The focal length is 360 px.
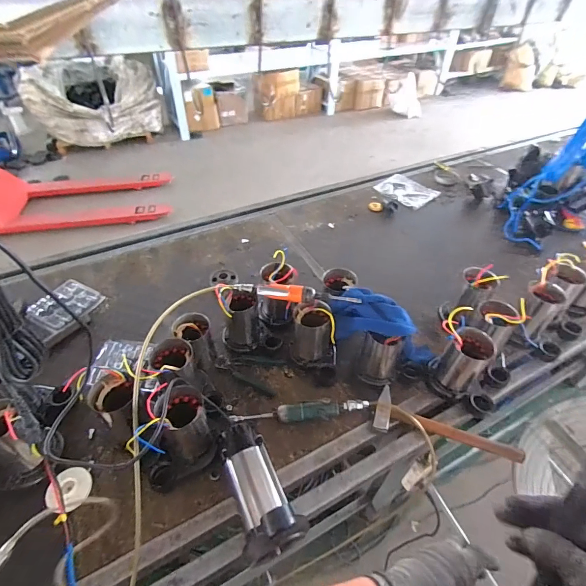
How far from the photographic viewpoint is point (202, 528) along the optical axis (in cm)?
68.9

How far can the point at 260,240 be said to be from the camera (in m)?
1.315

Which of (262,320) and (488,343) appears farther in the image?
(262,320)

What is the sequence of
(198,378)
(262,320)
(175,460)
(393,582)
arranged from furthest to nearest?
(262,320) > (198,378) > (175,460) > (393,582)

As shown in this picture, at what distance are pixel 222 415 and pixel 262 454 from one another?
15.3cm

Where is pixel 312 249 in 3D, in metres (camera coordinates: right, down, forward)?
(0.071, -0.160, 1.298)

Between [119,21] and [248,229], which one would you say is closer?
[119,21]

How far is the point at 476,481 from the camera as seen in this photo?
4.764 feet

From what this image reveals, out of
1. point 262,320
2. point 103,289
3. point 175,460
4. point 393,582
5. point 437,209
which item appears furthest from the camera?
point 437,209

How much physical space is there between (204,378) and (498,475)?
1.269 metres

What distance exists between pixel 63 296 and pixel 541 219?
1679mm

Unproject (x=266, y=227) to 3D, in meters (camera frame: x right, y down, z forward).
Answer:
(-0.101, -0.252, 1.366)

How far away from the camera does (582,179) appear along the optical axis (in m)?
1.491

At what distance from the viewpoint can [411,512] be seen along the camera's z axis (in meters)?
1.362

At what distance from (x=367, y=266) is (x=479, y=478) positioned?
0.998 m

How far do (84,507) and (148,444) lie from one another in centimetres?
23.7

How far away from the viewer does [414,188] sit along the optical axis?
1.624m

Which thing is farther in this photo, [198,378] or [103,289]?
[103,289]

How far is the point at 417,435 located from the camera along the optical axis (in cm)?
83.3

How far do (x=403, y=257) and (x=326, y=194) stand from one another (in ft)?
1.607

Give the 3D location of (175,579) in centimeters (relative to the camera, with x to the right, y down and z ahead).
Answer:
(-20.8, 50.9, 63.3)

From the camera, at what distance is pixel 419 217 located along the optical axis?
1.468 meters

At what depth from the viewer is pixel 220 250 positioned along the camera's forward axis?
50.37 inches
